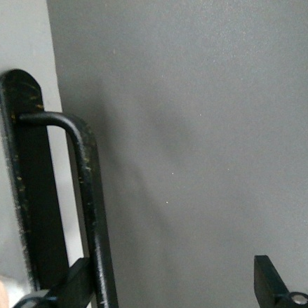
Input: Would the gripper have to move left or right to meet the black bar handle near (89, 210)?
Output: left
